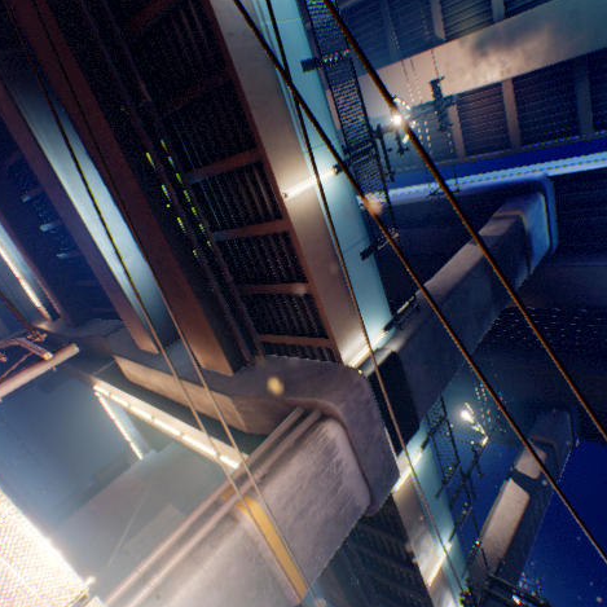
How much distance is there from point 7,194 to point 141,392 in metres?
14.0

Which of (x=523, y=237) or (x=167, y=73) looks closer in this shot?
(x=167, y=73)

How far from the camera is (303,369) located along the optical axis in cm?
1201

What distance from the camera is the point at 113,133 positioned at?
10549 millimetres

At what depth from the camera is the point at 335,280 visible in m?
11.2

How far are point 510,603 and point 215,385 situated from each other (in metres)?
10.6

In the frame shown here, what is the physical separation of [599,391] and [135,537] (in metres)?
27.0

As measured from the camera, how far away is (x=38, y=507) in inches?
984

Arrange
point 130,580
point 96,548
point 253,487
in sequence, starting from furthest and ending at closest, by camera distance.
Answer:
1. point 96,548
2. point 253,487
3. point 130,580

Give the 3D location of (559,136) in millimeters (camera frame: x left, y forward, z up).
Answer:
(-11774, 18682, 7636)

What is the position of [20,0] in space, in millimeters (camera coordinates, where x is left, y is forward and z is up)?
(6762, 10241, 7238)

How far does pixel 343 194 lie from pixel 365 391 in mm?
5336

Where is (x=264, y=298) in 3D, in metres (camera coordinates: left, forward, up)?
(1.19, 12.99, 0.15)

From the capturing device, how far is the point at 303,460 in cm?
974

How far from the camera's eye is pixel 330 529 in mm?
10391

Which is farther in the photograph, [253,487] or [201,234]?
[201,234]

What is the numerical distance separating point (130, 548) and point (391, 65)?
1139 inches

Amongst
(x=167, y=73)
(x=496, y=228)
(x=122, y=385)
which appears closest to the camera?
(x=167, y=73)

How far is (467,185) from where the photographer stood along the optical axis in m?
23.5

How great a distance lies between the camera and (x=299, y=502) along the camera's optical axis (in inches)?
378

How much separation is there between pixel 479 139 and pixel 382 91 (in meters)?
21.7

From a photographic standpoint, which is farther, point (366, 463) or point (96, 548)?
point (96, 548)

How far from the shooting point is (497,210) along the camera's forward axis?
19727 mm
